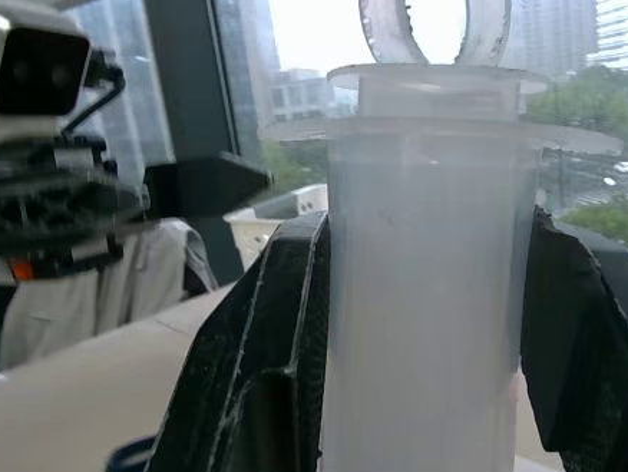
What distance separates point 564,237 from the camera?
0.256 feet

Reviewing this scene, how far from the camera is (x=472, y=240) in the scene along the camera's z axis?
8.4cm

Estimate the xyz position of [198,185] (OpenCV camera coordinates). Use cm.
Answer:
(-5.0, -2.2, 25.4)

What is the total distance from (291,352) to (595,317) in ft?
0.121

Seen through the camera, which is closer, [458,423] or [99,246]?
[458,423]

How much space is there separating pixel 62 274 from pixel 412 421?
0.593ft

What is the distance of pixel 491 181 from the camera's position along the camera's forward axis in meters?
0.082

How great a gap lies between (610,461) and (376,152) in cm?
5.0

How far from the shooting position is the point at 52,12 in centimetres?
25.8

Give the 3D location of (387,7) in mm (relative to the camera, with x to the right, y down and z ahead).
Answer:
(11, -34, 83)

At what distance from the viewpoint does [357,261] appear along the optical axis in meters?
0.090

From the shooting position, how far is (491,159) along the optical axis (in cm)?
8.1

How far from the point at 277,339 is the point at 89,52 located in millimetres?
239

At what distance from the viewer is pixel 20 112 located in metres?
0.248

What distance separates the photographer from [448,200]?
8.3 centimetres

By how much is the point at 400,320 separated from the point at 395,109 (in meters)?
0.033

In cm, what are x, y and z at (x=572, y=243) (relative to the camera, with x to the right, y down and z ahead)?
(3.6, 0.1, 7.6)

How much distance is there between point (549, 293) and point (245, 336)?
0.044m

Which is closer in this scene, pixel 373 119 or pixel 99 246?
pixel 373 119

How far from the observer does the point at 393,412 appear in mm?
93
